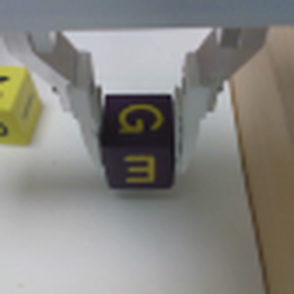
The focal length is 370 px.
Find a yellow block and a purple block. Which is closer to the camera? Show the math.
Yellow block: at (15, 103), depth ≈ 20.9 cm
Purple block: at (141, 148), depth ≈ 18.3 cm
Compare the depths: 18.3 < 20.9
Closer: purple block
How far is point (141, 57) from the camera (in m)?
0.278
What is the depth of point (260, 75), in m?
0.205
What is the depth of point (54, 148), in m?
0.231
